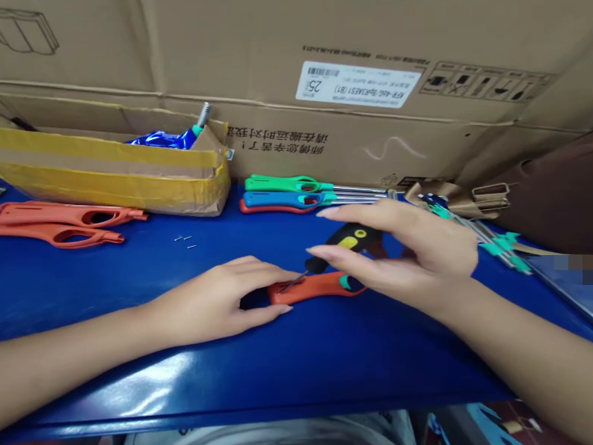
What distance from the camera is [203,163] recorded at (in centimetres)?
24.8

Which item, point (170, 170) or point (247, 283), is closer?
point (247, 283)

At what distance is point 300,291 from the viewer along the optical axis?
265mm

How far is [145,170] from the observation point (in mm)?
244

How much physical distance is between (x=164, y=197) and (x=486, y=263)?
491mm

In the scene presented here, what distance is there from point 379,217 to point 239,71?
28.2cm

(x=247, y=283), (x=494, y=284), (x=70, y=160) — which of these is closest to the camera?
(x=247, y=283)

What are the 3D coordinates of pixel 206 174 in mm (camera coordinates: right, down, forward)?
(-103, -73, 265)

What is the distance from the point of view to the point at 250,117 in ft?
1.07

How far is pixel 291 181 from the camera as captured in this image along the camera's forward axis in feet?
1.37

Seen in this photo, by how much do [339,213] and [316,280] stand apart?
0.16 m

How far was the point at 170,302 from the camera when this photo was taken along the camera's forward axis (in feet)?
0.62

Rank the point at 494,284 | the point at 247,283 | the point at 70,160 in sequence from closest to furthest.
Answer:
1. the point at 247,283
2. the point at 70,160
3. the point at 494,284

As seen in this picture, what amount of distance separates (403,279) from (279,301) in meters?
0.14

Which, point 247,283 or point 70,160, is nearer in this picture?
point 247,283

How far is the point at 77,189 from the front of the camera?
26.2cm

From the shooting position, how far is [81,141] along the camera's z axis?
8.26 inches

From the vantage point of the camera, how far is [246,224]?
35.9 cm

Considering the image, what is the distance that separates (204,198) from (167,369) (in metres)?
0.24

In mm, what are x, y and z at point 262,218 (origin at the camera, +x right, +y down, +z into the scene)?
(-54, -9, 374)

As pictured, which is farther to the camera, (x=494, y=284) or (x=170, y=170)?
(x=494, y=284)

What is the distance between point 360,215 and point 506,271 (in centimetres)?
38.1

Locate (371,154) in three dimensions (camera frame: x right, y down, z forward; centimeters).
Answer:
(12.1, -14.8, 42.0)
